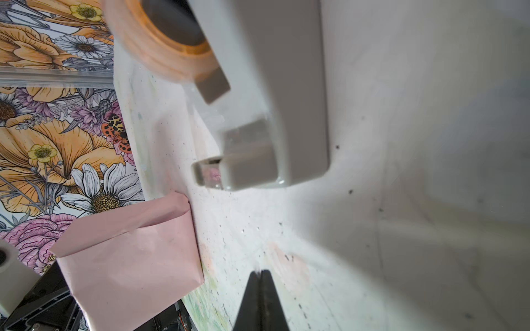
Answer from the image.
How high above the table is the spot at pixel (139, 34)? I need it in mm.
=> 55
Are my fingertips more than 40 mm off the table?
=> no
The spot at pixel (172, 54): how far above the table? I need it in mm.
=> 47
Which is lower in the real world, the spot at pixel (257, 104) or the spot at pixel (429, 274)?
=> spot at pixel (429, 274)
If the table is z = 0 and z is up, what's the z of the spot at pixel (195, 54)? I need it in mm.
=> 40
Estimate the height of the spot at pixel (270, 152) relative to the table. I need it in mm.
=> 28
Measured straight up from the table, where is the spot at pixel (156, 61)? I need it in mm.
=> 52
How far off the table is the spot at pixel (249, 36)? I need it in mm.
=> 33
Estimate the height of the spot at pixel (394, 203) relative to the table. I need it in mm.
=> 0
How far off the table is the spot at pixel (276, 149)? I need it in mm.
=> 26
